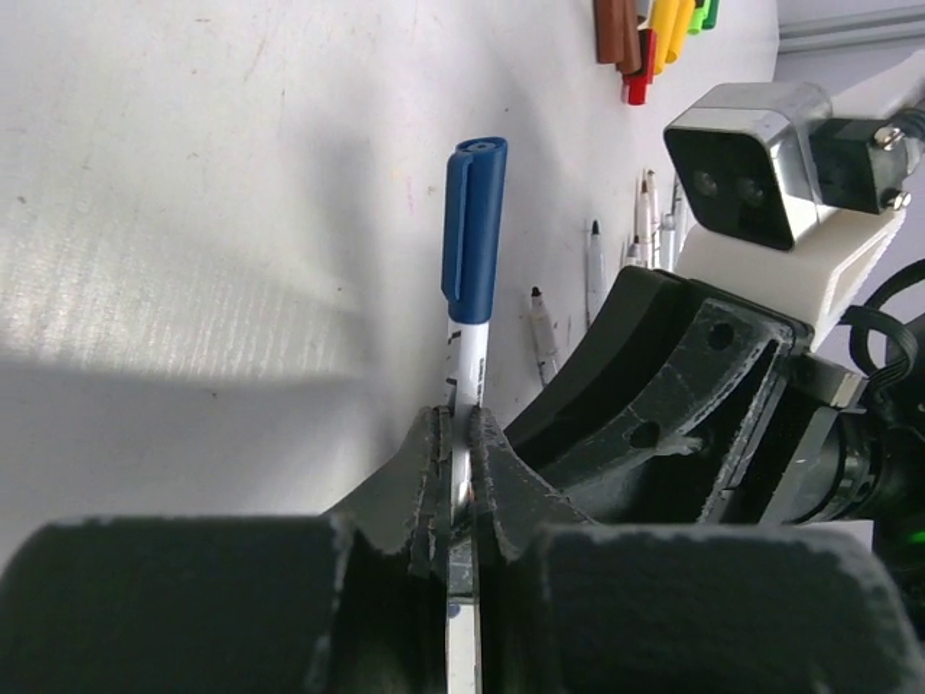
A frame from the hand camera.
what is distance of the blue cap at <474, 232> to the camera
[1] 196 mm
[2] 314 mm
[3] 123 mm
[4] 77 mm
3
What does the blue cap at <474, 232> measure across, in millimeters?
12 mm
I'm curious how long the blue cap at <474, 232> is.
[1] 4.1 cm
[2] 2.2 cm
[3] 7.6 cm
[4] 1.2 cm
1
